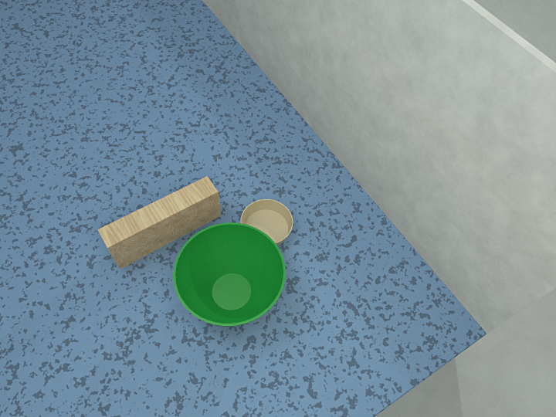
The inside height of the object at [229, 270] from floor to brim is 92 mm.
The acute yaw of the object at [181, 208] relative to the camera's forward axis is 51 deg.
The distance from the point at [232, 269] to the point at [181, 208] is 150 mm.
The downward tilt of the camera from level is 58 deg.
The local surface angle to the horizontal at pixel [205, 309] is 55 deg.
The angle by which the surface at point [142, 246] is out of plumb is 0 deg.
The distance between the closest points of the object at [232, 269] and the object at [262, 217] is 34 mm.
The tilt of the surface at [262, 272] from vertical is 35 deg.
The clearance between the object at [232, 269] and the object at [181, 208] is 60 mm.
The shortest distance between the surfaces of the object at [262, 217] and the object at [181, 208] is 45 mm.
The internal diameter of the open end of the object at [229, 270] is 180 mm.
